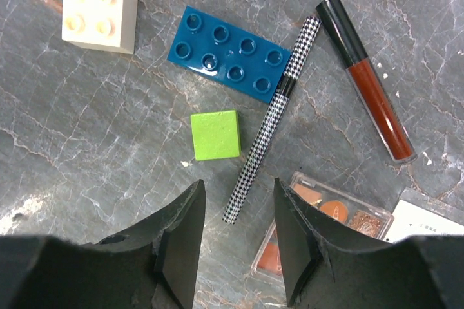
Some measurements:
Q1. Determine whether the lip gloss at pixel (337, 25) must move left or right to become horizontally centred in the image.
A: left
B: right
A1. A

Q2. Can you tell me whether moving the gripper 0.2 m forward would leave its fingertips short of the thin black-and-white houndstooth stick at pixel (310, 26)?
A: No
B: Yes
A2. A

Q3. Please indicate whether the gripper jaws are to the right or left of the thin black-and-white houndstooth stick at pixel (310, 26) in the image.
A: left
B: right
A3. A

